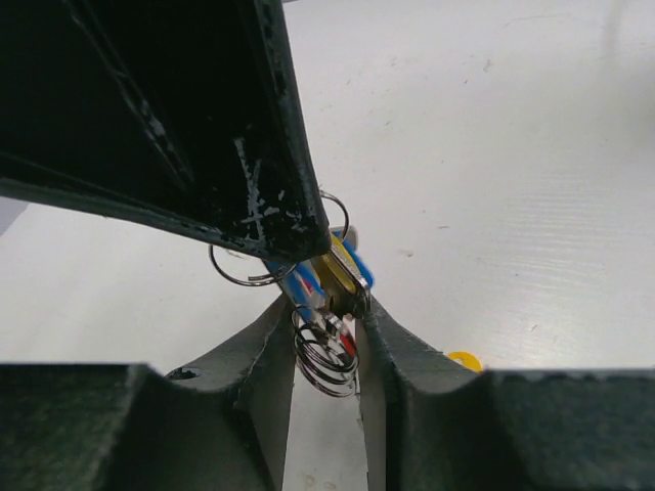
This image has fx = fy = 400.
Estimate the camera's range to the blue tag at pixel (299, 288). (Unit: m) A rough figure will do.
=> 0.12 meters
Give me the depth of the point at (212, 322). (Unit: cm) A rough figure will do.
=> 30 centimeters
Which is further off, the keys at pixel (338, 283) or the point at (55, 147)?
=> the keys at pixel (338, 283)
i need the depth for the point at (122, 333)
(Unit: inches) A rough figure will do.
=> 13 inches
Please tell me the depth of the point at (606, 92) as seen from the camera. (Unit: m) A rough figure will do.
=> 0.29 meters
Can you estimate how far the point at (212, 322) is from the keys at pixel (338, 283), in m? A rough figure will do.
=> 0.20 meters
